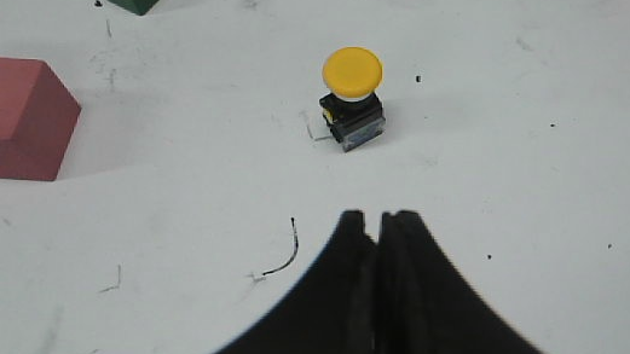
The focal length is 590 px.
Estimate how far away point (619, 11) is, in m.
0.50
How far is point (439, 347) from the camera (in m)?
0.07
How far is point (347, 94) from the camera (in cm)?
36.8
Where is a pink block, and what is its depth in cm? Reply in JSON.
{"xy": [38, 109], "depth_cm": 38.4}
